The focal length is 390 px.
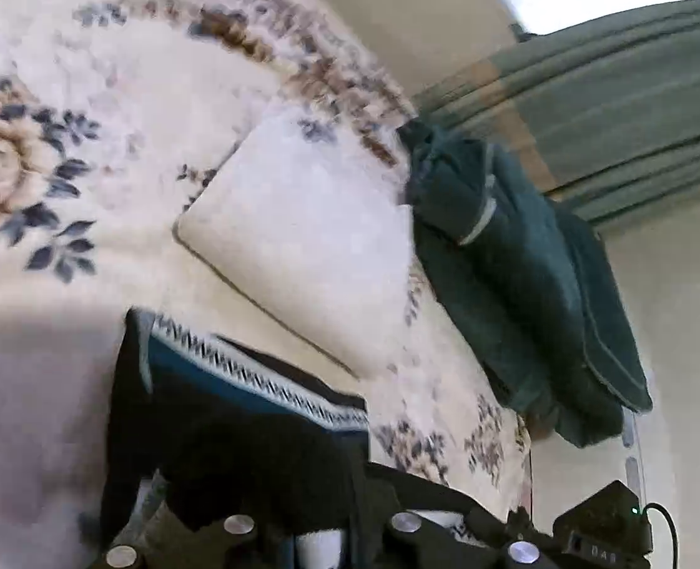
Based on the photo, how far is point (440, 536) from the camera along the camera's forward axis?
0.069 meters

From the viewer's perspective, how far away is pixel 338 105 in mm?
634

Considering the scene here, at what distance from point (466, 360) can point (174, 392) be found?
61.9 centimetres

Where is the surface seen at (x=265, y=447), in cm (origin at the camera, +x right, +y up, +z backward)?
(-2.4, -4.6, -9.9)

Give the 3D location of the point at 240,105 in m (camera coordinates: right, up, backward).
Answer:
(-0.122, 0.217, -0.404)

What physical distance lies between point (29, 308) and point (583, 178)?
5.306ft

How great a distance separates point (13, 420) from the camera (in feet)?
0.402

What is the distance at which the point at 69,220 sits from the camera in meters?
0.200

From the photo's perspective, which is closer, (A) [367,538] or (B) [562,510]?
(A) [367,538]

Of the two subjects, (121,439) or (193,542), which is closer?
(193,542)

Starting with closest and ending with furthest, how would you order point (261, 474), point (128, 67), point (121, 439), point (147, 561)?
1. point (147, 561)
2. point (261, 474)
3. point (121, 439)
4. point (128, 67)

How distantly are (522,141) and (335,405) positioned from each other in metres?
1.315

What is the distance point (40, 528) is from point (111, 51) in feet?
1.312

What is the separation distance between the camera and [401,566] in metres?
0.065

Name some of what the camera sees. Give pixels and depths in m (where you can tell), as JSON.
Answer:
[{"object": "small dark garment", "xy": [243, 423]}, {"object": "cream pillow", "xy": [305, 247], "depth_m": 0.340}, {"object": "curtain", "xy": [654, 92]}]

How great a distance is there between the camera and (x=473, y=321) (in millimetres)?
688

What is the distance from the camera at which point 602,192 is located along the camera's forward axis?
124.4cm

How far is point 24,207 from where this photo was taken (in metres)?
0.173
